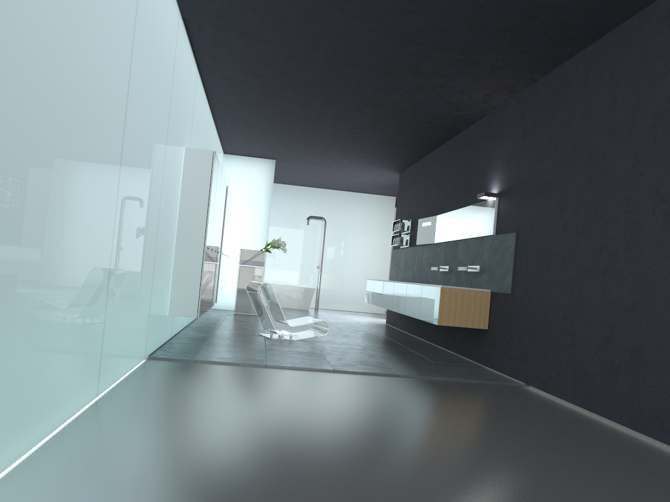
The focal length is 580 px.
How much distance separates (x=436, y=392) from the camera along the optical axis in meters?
5.96

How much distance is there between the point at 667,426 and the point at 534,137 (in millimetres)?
3979

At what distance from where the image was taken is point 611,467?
12.6ft

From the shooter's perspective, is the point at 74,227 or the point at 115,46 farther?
the point at 115,46

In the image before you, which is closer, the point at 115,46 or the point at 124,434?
the point at 124,434

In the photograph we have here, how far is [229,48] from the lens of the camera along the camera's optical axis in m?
7.26

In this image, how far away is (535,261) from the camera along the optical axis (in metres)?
6.96

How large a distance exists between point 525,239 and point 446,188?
11.7 feet

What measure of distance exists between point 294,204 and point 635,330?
545 inches

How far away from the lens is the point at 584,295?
5.85 meters

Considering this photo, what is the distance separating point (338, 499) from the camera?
285 cm

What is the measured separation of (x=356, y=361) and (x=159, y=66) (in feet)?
13.7

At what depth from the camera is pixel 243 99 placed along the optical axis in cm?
938

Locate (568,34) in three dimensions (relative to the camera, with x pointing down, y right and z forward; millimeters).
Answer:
(-2369, 2408, 5988)

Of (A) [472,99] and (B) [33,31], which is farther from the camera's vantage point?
(A) [472,99]

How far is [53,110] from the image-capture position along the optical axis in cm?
297

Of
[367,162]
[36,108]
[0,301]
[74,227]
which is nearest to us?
[0,301]

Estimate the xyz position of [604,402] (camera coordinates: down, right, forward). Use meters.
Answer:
(1.28, 2.49, 5.36)

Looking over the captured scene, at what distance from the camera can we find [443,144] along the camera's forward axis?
36.4ft

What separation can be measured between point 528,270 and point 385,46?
3.19 m

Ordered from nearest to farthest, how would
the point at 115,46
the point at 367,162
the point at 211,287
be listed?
the point at 115,46 → the point at 211,287 → the point at 367,162

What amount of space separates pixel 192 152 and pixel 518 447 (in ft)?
17.9

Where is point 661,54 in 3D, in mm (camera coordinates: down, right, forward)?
(-1812, 2830, 5023)
